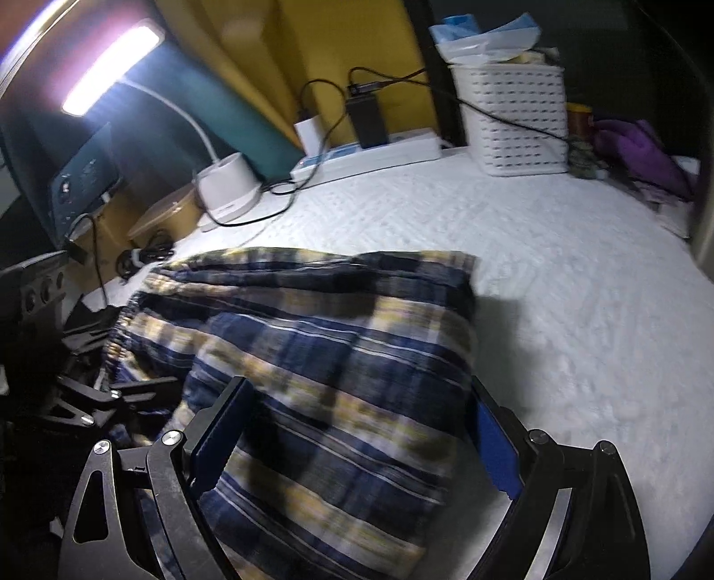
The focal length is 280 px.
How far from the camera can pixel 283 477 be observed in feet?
0.28

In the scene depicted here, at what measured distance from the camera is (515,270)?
0.14m

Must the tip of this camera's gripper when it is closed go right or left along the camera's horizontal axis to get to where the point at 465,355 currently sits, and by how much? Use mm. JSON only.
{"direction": "right", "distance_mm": 39}

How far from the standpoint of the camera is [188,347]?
13.2cm

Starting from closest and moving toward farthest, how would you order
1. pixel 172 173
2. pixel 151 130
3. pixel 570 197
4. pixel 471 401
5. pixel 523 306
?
pixel 471 401 → pixel 523 306 → pixel 570 197 → pixel 151 130 → pixel 172 173

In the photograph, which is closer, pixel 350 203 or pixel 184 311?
pixel 184 311

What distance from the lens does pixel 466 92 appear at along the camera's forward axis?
186mm

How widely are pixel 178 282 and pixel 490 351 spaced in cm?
18.5

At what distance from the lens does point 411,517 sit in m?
0.07

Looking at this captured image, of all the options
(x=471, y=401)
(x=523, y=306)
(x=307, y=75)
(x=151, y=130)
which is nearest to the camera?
(x=471, y=401)

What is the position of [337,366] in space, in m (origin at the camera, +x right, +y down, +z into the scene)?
(-0.006, 0.023, 0.101)

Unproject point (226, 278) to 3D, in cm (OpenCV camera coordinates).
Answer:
(-7.1, -1.5, 14.1)

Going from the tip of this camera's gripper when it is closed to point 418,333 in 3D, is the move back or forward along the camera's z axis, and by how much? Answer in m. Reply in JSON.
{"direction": "back", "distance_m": 0.031}

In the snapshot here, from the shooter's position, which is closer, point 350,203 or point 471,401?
point 471,401

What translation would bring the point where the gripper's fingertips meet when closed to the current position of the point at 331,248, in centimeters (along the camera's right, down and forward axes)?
(-1.9, -8.2, 8.9)

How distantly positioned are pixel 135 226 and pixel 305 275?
1.489 feet

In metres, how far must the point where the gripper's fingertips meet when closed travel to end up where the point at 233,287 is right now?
0.08

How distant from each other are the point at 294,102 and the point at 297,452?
39.4 cm

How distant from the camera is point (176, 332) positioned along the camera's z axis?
0.14 m

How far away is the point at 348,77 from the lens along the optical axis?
0.25 meters

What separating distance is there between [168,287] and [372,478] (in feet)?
0.54

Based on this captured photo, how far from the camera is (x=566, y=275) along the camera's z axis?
129 millimetres

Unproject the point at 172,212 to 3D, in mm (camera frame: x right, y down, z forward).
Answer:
(-271, -139, 331)

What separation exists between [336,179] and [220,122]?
0.18m

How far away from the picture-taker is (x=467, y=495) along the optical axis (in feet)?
0.27

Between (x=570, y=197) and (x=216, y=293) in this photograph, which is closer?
(x=216, y=293)

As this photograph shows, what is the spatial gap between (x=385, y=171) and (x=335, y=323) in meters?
0.24
